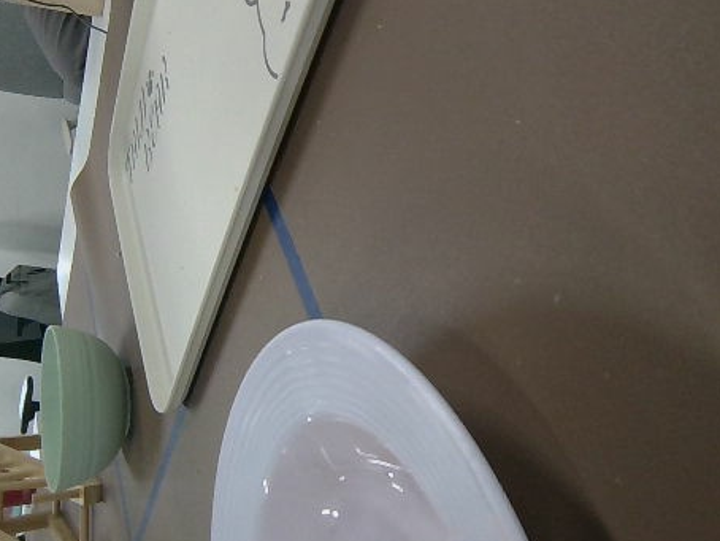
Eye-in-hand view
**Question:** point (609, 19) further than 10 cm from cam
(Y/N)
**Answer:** Y

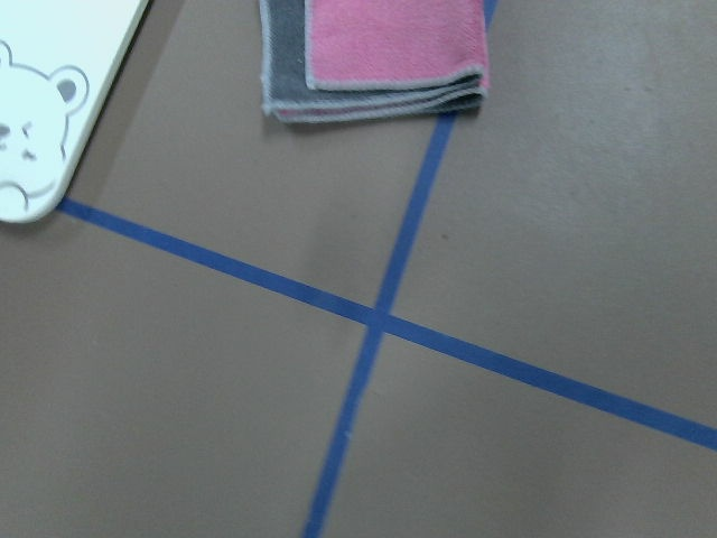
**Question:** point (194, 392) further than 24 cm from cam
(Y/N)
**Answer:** Y

